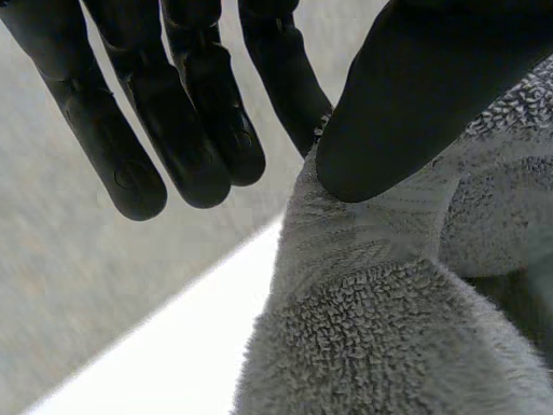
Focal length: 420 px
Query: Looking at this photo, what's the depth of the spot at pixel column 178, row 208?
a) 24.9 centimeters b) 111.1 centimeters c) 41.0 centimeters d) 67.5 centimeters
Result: d)
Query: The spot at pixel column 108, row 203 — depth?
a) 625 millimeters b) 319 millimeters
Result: a)
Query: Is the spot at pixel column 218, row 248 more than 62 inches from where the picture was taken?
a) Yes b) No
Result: b)
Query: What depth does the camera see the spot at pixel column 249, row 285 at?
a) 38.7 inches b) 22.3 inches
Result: b)
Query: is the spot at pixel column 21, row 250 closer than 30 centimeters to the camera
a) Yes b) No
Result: b)
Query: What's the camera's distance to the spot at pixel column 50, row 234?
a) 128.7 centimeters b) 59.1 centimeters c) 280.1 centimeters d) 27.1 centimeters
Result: b)
